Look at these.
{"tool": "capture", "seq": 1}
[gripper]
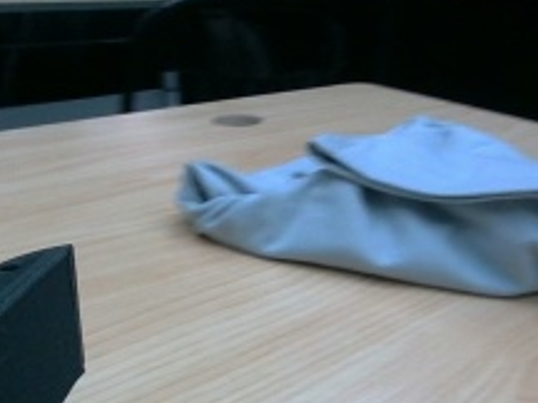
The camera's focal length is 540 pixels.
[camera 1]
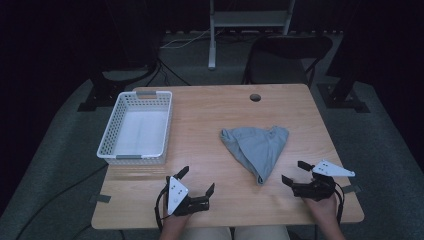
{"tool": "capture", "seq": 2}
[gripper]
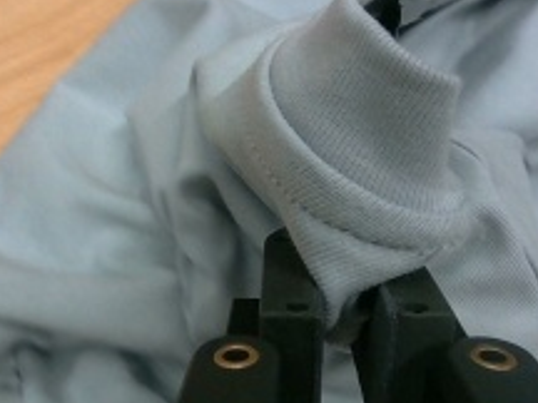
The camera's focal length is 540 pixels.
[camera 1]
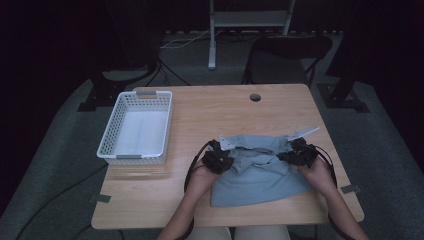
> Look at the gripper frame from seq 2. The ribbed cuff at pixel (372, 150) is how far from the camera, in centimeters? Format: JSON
{"estimate_cm": 8.4}
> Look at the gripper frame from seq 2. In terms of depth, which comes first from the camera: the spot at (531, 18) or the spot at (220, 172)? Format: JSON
{"estimate": "spot at (220, 172)"}
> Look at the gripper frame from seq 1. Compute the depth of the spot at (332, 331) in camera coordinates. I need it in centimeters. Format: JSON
{"estimate_cm": 22.1}
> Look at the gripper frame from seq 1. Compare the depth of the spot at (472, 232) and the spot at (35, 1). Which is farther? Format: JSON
{"estimate": "spot at (35, 1)"}
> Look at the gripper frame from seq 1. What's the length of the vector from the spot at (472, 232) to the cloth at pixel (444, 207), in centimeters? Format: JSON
{"estimate_cm": 1.8}
